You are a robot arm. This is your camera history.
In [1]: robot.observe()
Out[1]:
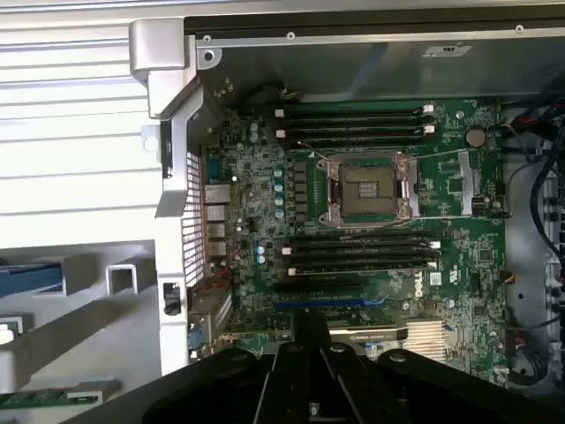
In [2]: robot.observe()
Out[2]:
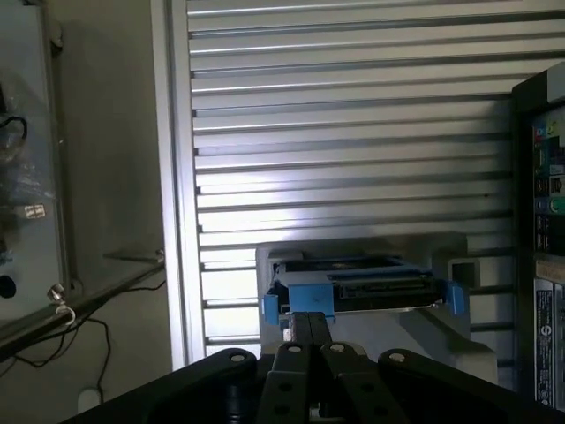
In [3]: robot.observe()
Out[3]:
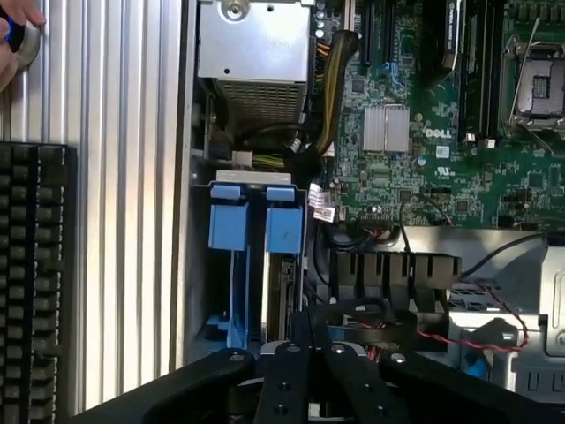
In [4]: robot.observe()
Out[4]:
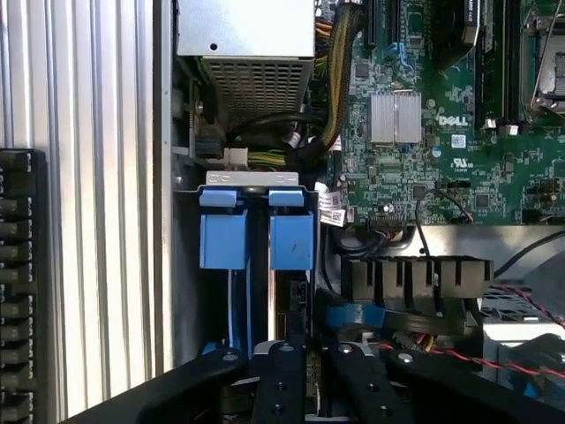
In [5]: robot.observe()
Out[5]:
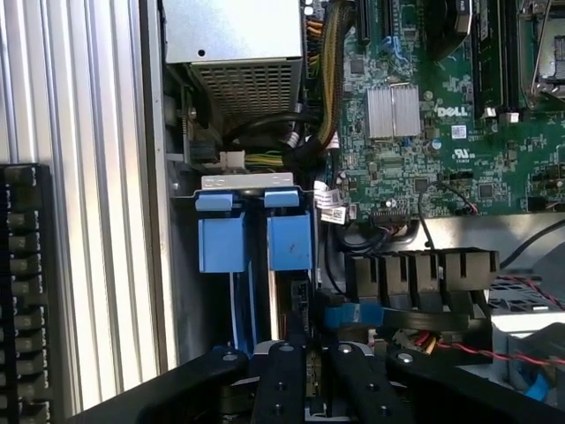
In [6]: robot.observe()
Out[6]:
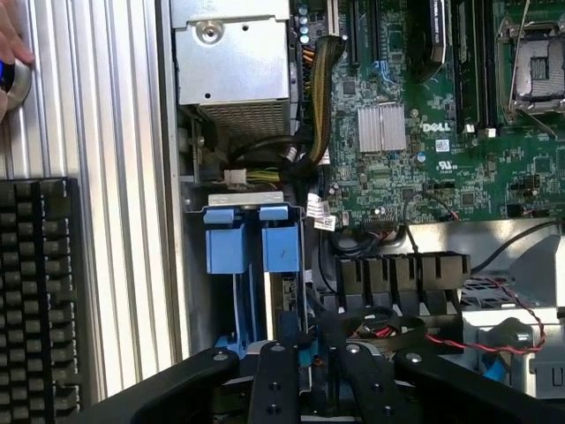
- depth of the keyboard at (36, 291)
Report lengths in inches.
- 13.3 in
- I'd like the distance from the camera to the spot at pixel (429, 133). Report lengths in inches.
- 13.3 in
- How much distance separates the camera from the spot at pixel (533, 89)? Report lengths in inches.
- 13.0 in
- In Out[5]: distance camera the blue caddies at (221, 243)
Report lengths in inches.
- 6.6 in
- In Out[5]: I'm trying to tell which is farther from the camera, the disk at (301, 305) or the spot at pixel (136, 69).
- The spot at pixel (136, 69)
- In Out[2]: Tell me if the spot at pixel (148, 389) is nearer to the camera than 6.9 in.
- Yes
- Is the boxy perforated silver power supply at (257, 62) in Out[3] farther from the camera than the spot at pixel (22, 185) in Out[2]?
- No
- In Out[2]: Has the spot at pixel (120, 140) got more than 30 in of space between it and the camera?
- Yes
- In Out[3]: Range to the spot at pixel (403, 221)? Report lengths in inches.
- 13.6 in
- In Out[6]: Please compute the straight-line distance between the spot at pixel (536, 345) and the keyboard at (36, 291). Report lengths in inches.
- 16.3 in
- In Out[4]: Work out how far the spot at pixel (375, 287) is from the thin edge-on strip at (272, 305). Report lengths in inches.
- 3.6 in
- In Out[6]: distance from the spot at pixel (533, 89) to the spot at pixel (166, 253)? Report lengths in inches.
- 15.9 in
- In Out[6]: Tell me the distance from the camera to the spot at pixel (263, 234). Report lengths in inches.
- 8.0 in
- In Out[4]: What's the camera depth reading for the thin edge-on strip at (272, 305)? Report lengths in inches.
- 6.9 in
